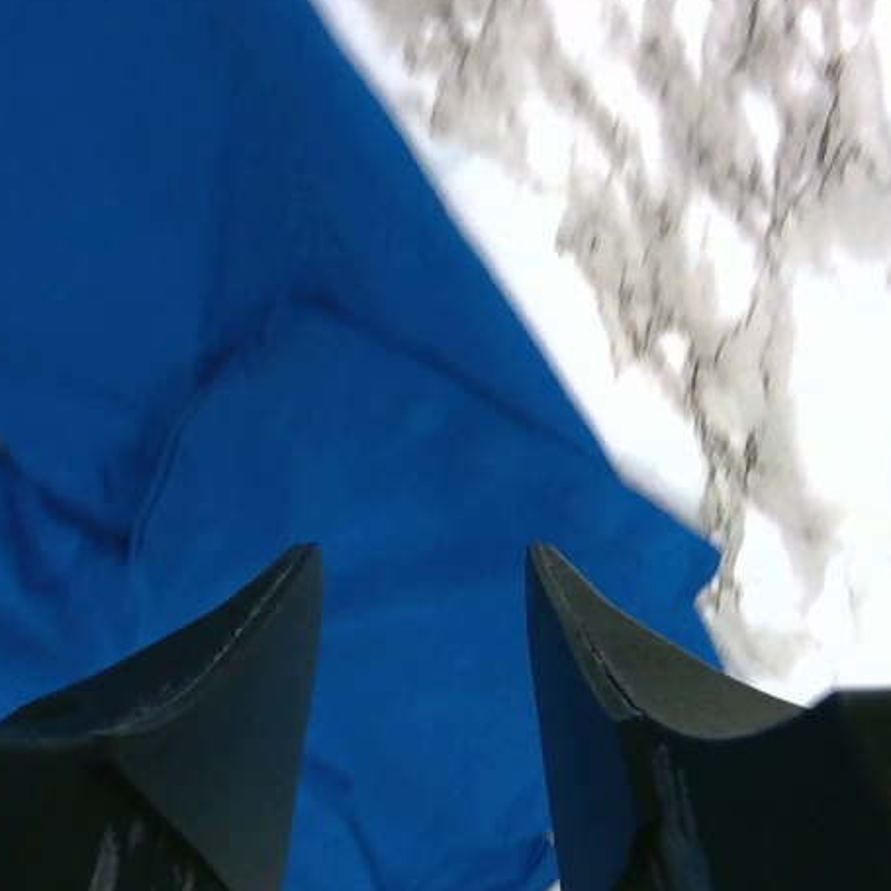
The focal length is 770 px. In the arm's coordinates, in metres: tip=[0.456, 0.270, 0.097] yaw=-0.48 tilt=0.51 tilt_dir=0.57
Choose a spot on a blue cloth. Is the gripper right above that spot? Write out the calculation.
Blue cloth: pixel (163, 324)
Where the gripper would land: (362, 431)
Error right in the image: about -0.047 m
Error up in the image: about 0.033 m
Image right, in the arm's axes = (cos(yaw), sin(yaw)) = (cos(-0.48), sin(-0.48)) = (0.887, -0.462)
Image up, in the arm's axes = (-sin(yaw), cos(yaw)) = (0.462, 0.887)
Move = error right * image right + error up * image up = -0.047 * (0.887, -0.462) + 0.033 * (0.462, 0.887) = (-0.026, 0.051) m
Target = tip + move = (0.456, 0.270) + (-0.026, 0.051) = (0.430, 0.321) m
Distance to move = sqrt((-0.026)^2 + 0.051^2) = 0.057 m
Lined up (within 0.02 m)? 0.057 >= 0.02, so no
